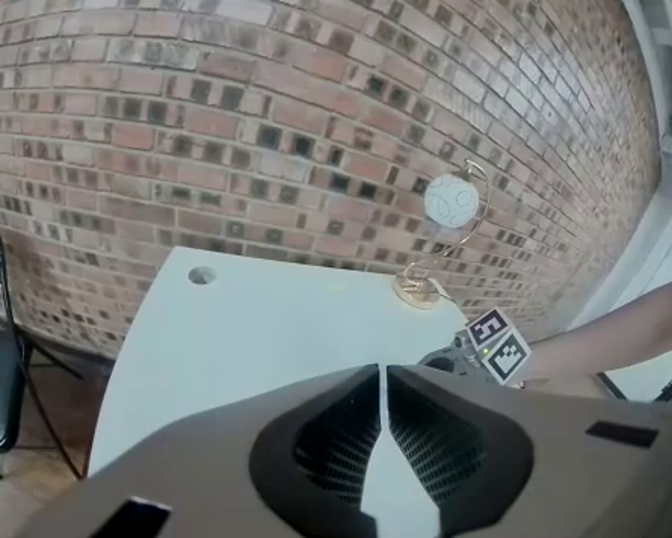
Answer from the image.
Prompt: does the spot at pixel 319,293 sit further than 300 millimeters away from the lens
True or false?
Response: True.

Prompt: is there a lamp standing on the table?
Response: yes, there is

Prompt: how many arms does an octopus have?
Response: eight

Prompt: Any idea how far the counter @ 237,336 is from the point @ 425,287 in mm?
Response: Looks like 513 millimeters.

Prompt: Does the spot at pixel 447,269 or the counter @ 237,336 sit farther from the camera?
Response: The spot at pixel 447,269 is more distant.

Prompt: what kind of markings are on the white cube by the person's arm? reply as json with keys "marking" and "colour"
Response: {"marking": "square fiducial-style codes", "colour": "black and white"}

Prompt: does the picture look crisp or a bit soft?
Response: a bit soft and hazy

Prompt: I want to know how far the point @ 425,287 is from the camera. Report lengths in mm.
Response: It's roughly 652 millimeters from the lens.

